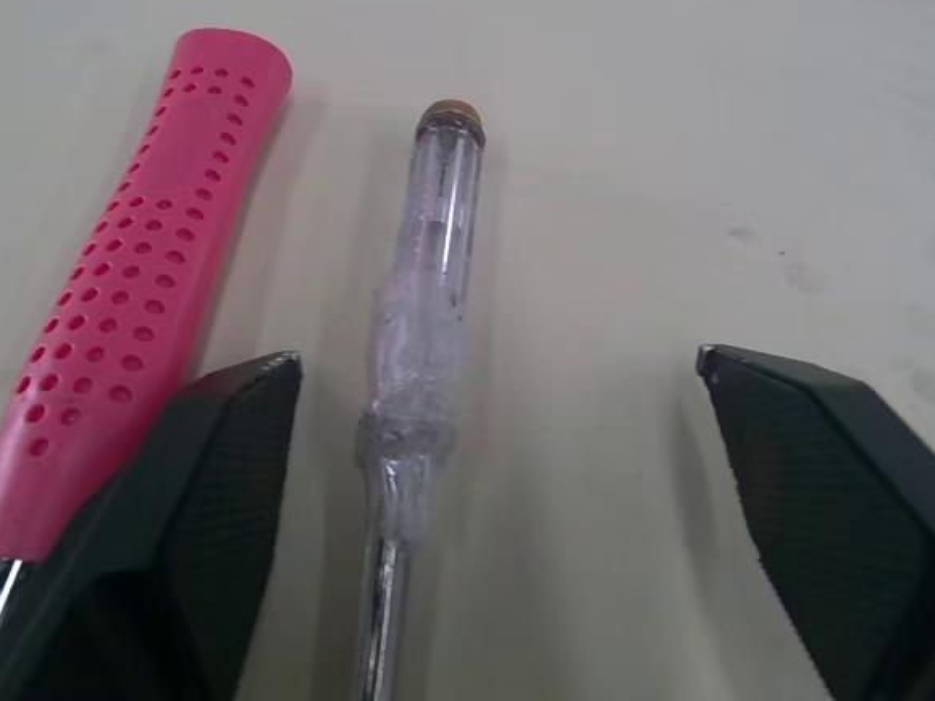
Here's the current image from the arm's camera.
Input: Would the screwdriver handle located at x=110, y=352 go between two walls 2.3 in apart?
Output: Yes.
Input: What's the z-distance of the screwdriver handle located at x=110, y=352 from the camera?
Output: 9.2 cm.
